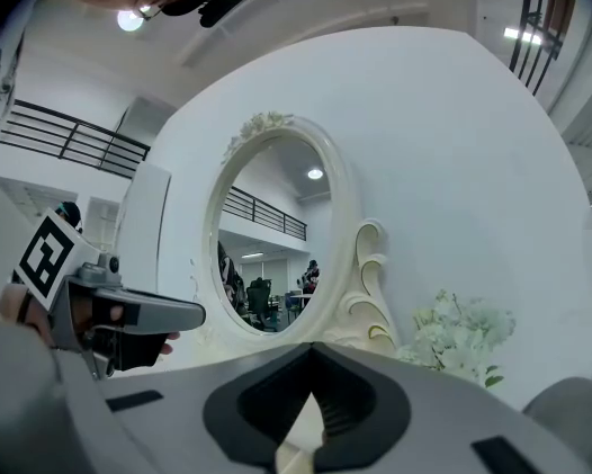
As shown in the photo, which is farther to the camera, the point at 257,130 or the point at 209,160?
the point at 209,160

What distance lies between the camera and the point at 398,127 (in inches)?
12.25

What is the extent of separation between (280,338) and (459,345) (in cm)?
30.7

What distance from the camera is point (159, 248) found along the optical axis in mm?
951

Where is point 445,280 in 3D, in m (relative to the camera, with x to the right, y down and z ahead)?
(0.247, 0.068, 0.216)

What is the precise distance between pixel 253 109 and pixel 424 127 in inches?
24.50

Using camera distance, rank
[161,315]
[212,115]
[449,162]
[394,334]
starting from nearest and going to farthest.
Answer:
1. [161,315]
2. [394,334]
3. [449,162]
4. [212,115]

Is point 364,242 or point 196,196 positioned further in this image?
point 196,196

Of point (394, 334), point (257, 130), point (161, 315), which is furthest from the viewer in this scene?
point (257, 130)

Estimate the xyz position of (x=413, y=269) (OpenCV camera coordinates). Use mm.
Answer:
(200, 52, 247)

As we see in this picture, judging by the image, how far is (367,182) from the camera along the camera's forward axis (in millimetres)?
321

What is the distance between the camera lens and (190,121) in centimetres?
115.3

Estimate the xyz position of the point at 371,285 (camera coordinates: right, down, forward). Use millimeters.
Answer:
(125, 79, 256)

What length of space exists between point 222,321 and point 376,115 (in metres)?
0.677

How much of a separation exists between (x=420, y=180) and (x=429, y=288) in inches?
7.90

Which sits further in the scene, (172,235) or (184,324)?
(172,235)

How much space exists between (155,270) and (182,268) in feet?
1.653

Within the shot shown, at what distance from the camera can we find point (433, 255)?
0.235 m

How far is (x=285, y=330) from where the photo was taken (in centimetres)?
31.7

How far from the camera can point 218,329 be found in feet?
1.433

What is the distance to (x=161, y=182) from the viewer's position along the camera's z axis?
1.067m

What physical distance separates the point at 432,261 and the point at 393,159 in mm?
216

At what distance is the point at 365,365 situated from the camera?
0.057 m
